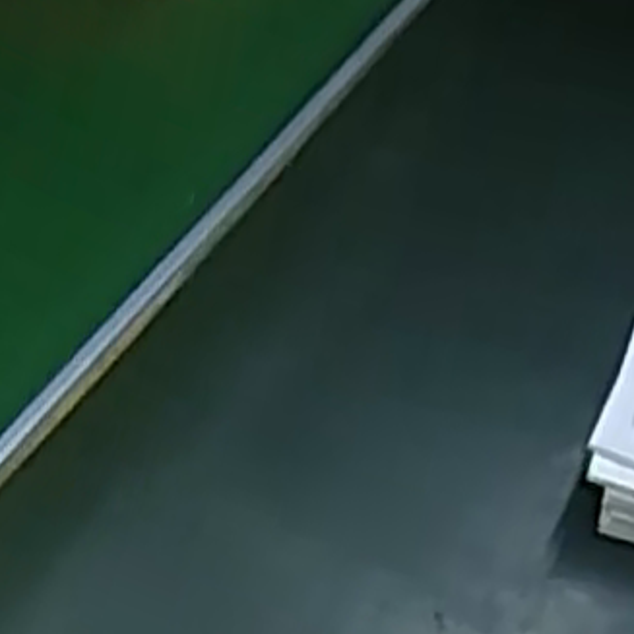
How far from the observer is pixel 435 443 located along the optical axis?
51.7 centimetres

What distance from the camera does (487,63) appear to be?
1.998 ft

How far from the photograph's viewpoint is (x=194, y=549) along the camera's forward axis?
0.475 meters

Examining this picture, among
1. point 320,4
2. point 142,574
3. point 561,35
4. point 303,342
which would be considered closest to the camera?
point 142,574

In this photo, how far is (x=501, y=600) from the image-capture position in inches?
18.04

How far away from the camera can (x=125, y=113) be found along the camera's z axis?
2.637ft

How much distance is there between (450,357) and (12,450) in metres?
0.164

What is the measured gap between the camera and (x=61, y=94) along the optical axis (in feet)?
2.653

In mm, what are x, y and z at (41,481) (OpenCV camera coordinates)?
(-94, 56, 483)

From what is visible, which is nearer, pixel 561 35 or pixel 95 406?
pixel 95 406

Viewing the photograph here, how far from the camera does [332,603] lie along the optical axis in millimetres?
461

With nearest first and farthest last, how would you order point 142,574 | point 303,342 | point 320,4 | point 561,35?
point 142,574
point 303,342
point 561,35
point 320,4

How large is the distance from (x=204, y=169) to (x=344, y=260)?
259mm

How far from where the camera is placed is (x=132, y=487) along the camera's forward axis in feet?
1.613

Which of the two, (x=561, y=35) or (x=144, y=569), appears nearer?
(x=144, y=569)

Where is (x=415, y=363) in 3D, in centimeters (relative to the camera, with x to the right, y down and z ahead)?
(3.7, 1.7, 54.2)

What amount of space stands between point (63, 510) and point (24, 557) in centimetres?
2.4

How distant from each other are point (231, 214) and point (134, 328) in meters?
0.070

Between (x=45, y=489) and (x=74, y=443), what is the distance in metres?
0.023

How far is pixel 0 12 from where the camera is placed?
0.773 meters

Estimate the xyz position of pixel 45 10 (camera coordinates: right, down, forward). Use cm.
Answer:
(-14.5, -16.4, 76.0)

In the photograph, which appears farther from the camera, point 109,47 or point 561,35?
point 109,47

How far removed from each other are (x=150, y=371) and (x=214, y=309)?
38 millimetres
